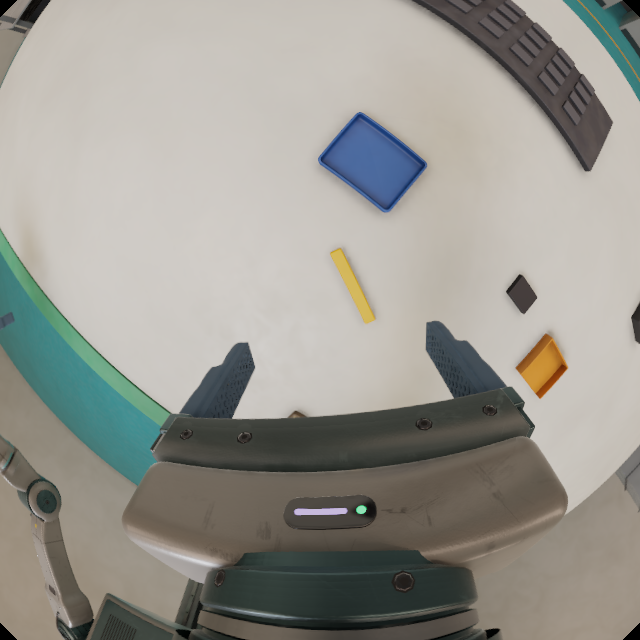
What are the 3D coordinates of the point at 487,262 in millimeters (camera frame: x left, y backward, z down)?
(-219, -294, -75)

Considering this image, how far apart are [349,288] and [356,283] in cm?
1.0

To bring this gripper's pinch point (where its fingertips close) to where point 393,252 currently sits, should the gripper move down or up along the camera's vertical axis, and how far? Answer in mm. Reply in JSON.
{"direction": "up", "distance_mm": 97}

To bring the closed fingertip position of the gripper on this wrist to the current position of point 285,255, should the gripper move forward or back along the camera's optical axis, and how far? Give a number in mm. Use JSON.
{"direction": "forward", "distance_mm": 148}

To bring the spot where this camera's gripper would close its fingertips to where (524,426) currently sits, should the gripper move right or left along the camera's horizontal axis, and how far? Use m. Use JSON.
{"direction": "right", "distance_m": 0.044}

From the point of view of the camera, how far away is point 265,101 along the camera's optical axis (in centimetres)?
23.8

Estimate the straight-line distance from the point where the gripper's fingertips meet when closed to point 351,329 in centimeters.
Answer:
18.1

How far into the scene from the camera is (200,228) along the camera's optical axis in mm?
303

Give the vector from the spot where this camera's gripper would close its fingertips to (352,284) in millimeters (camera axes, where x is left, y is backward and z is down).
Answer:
(-27, -148, -58)

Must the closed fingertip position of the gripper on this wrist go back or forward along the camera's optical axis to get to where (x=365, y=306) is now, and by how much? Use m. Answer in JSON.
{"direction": "forward", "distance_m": 0.157}

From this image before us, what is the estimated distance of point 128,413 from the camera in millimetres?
1569

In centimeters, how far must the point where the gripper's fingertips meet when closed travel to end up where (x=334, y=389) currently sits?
23.2

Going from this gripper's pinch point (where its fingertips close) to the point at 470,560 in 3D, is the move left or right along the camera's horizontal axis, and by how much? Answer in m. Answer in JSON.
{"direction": "right", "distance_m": 0.018}

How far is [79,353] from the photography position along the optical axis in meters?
0.398

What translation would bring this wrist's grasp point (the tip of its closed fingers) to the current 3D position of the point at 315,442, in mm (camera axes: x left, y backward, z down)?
(12, 98, 16)

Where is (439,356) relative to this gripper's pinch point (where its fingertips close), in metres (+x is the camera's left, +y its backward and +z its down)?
(-0.054, 0.030, 0.003)

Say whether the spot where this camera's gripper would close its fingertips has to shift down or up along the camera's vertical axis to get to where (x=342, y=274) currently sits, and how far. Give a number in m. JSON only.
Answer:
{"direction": "up", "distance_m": 0.070}

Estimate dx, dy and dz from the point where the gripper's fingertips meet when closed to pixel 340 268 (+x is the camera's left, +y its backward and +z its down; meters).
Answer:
(-0.013, -0.142, -0.076)

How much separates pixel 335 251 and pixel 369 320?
0.095 meters
